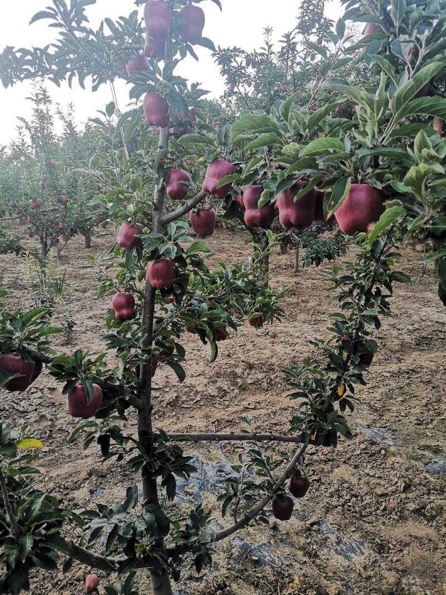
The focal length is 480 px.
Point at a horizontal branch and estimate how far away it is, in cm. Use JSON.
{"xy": [235, 438], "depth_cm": 146.1}
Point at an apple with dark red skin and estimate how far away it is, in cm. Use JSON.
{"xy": [359, 209], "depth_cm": 79.4}
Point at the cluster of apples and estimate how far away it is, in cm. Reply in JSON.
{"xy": [286, 502], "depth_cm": 156.9}
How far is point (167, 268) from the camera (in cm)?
121.8
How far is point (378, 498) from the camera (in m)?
1.990
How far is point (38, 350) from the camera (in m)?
1.063
